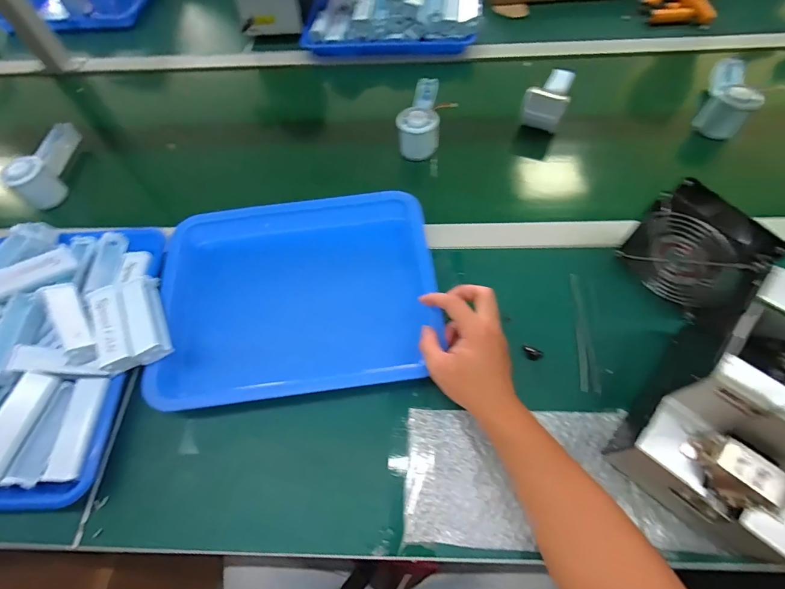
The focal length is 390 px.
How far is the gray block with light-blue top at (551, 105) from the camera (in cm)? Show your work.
Edge pixels: (556, 68), (538, 129)
True size ≈ 10.4 cm
Size in pixels = √((556 − 538)² + (129 − 68)²) = 64 px
Depth = focal length × true size ÷ size in pixels = 390 × 10.4 ÷ 64 = 63.4 cm
